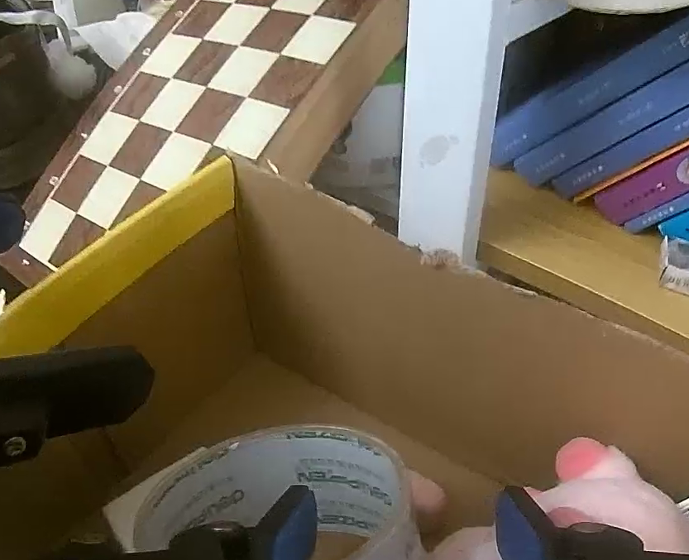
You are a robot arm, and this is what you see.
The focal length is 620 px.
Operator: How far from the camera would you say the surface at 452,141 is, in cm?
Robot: 27.8 cm
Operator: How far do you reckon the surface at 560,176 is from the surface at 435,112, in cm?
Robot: 11.7 cm
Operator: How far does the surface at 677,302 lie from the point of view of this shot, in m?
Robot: 0.293 m
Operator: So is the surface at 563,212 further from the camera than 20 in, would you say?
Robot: no
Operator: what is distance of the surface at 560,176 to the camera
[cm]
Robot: 35.2 cm
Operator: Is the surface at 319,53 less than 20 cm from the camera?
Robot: no
